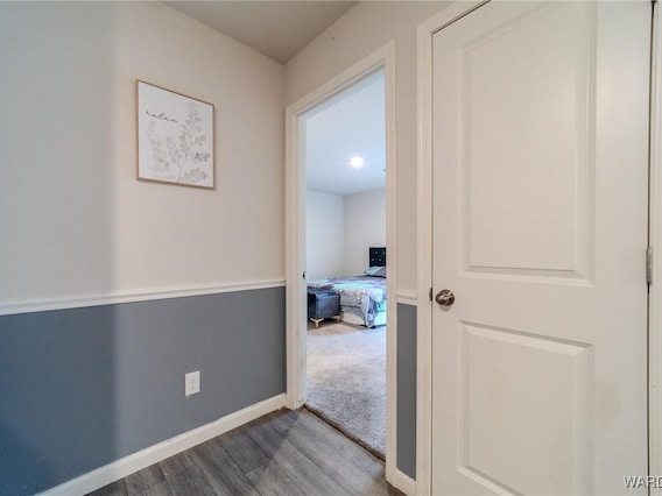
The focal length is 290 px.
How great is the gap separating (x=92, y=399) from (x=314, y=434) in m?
1.17

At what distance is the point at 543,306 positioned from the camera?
1011 millimetres

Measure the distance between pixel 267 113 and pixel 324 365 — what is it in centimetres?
225

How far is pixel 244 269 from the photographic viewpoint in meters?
1.86

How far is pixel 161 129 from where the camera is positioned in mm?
1496

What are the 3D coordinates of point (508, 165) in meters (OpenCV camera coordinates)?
(0.62, -0.29, 1.08)

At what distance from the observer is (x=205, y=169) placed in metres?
1.66

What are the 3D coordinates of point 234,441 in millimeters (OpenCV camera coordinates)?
(-559, 1115, 1663)

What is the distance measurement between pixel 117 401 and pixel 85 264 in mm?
676

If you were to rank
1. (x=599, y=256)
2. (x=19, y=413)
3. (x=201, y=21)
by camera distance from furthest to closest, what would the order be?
(x=201, y=21), (x=19, y=413), (x=599, y=256)

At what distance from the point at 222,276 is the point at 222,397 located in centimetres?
73

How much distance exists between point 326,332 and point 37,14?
370cm

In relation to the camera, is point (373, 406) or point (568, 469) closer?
point (568, 469)

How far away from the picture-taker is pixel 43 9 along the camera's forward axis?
3.93 ft

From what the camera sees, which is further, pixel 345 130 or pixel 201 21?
pixel 345 130

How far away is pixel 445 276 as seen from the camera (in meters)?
1.24

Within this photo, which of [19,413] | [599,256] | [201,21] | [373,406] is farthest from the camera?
[373,406]

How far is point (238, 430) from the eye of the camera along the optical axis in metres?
1.77

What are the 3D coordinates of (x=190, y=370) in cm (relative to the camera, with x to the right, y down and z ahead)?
(-80, 69, 161)

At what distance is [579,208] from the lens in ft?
3.10

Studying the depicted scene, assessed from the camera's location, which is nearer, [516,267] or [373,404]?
[516,267]

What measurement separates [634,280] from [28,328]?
2.14m

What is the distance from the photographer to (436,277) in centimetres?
126
